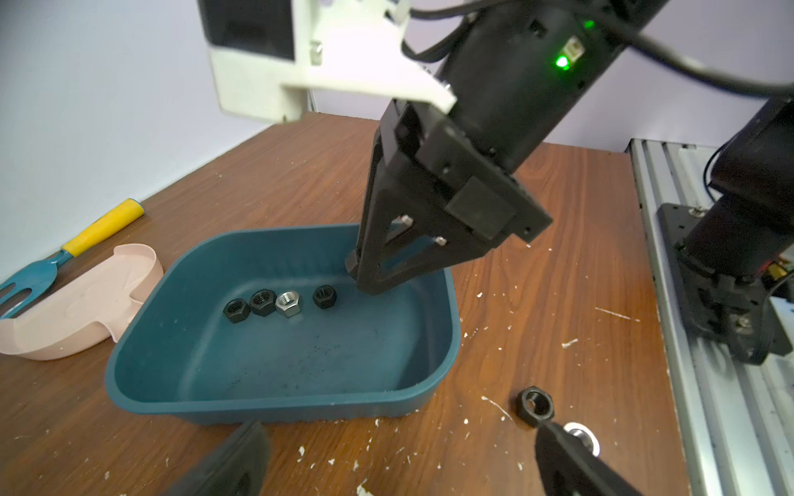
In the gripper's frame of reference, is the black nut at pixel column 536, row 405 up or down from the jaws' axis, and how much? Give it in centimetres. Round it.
The up/down move of the end effector in its own frame that lines it up with the black nut at pixel column 536, row 405 is 10 centimetres down.
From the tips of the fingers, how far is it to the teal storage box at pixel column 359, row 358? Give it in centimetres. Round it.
About 16 centimetres straight-line.
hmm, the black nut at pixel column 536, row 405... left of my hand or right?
Going by the photo, right.
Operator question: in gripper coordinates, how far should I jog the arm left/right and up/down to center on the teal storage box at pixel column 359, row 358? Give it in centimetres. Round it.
It's 3 centimetres to the left and 9 centimetres down in the gripper's frame.
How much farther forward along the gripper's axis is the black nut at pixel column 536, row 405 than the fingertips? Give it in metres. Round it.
The black nut at pixel column 536, row 405: 0.09 metres.
